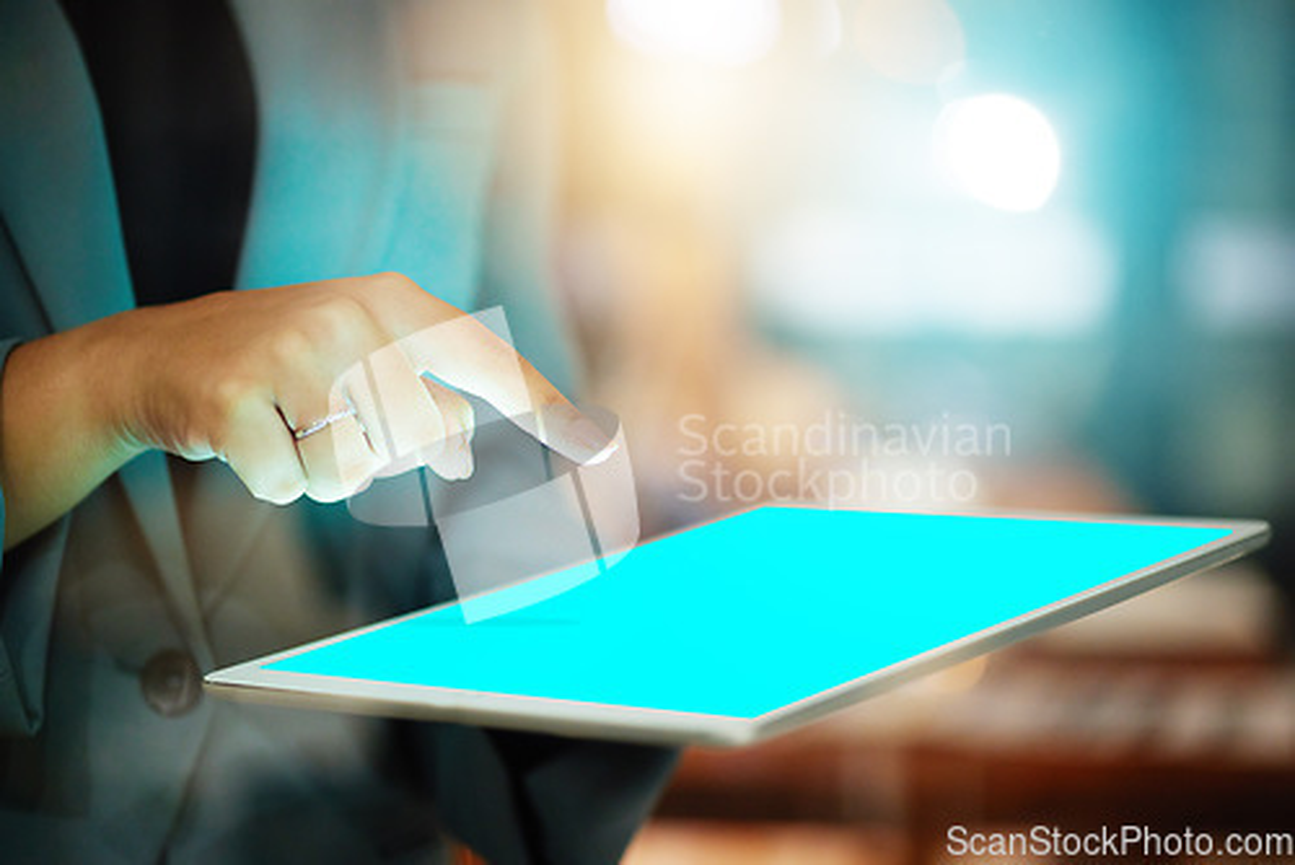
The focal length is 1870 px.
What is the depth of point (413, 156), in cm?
63.4
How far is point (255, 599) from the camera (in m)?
0.593
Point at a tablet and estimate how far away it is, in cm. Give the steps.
Position in the image: (744, 625)
Edge pixels: (208, 687), (1265, 539)
Span in pixels = √((1265 - 208)² + (687 - 539)²) = 1067 px
Physical span ≈ 28.0 cm
Distance from the camera = focal length × physical span / span in pixels = 1870 × 28.0 / 1067 = 49.1 cm
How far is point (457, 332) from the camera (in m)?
0.510
